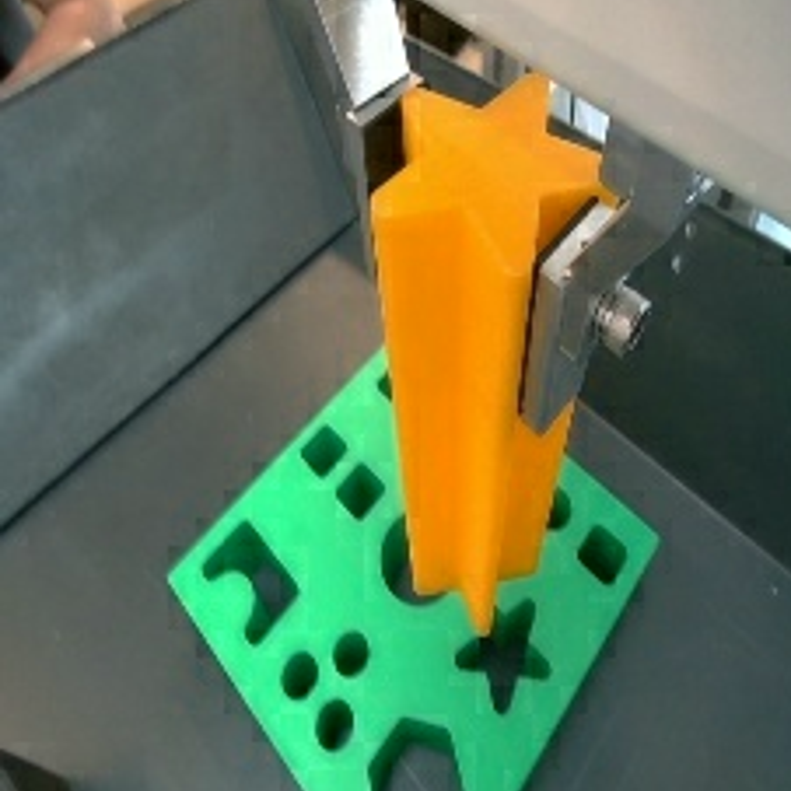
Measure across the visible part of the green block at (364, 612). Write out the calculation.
Physical size ~ 24.4 cm
Edge pixels: (211, 526), (559, 722)
Apparent size = sqrt((559 - 211)**2 + (722 - 526)**2) = 399 px
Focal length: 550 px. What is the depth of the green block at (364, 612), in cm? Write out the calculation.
Depth = focal length * physical size / apparent size = 550 * 24.4 / 399 = 33.6 cm
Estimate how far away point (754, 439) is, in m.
0.361
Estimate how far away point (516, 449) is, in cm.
16.6
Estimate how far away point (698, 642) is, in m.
0.376
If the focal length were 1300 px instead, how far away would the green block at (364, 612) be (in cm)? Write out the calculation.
Depth = focal length * physical size / apparent size = 1300 * 24.4 / 399 = 79.5 cm
